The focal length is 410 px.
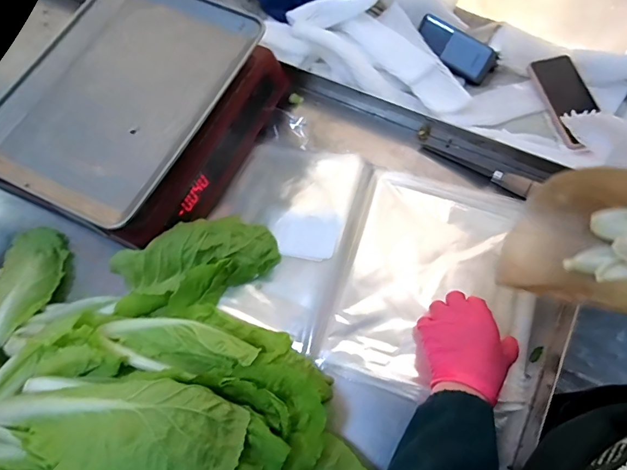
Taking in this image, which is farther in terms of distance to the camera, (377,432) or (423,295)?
(423,295)

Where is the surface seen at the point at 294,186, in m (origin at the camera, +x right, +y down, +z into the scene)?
(-0.024, -0.064, 0.565)

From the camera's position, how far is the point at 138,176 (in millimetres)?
514

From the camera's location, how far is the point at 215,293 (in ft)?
1.69

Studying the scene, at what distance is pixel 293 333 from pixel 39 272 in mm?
342

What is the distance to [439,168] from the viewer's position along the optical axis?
582 millimetres

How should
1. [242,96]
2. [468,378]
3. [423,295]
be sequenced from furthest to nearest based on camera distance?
[242,96] > [423,295] > [468,378]

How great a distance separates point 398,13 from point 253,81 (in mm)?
289

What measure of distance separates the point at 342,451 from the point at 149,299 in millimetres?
283

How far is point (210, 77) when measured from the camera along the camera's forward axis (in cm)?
54.0

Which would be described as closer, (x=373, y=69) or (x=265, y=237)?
(x=265, y=237)

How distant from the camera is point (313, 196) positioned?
548 mm

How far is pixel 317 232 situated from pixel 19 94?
15.95 inches

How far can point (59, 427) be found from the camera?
402 millimetres

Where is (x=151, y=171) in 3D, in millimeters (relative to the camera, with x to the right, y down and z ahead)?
(-190, -75, 517)

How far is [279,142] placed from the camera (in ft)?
2.01

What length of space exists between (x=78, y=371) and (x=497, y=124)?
0.63 m

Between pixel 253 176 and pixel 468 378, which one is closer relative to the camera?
pixel 468 378

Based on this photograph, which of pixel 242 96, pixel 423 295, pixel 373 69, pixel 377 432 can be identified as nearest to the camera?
pixel 377 432

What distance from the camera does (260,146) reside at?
610mm

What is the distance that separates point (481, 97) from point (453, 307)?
1.224 ft

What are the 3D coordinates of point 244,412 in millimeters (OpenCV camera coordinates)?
(-66, 175, 406)

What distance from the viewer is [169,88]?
0.54 m
